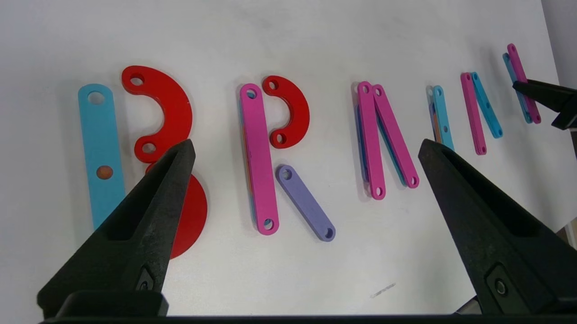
The pink bar at (261, 178) length? No need to be exact. 5 inches.
Find the depth of the pink bar at (261, 178). No need to be exact. 10 inches.
